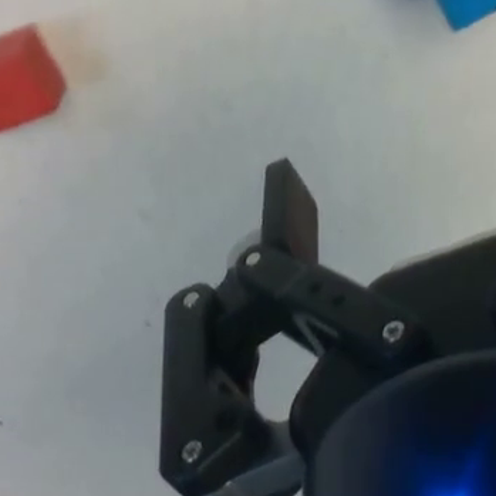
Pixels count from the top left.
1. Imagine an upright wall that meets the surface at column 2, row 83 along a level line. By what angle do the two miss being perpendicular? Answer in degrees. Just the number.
1
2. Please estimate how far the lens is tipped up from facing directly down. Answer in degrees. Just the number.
37
